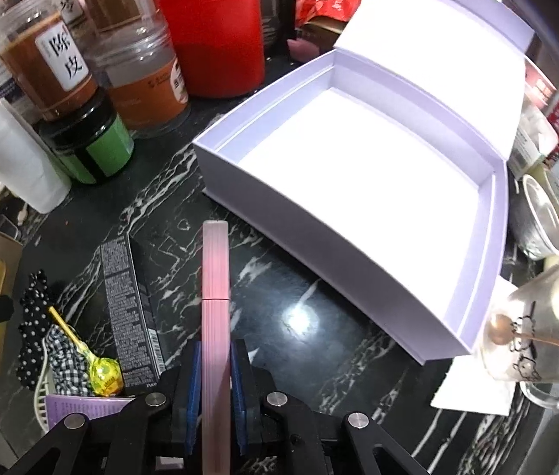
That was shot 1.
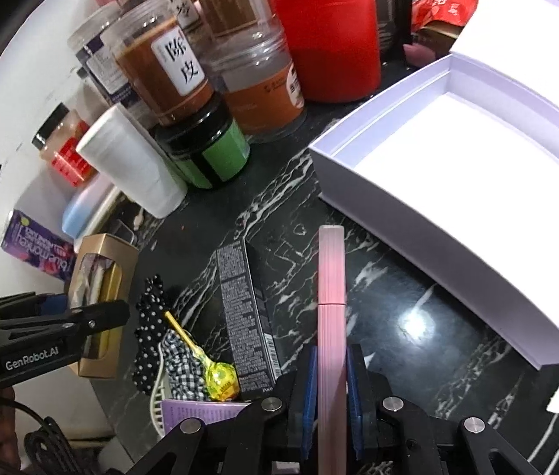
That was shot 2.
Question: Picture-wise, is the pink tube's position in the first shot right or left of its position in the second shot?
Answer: left

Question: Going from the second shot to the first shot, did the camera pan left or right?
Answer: right

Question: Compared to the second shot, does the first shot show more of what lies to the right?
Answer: yes

